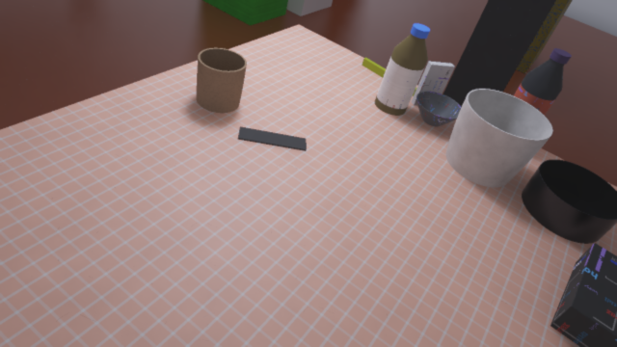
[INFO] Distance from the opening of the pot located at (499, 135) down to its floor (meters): 0.104 m
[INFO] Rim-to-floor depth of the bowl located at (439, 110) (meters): 0.035 m
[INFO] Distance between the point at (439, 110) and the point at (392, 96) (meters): 0.113 m
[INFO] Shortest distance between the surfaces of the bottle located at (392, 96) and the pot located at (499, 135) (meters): 0.097 m
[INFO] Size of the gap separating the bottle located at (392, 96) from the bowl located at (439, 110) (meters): 0.008 m
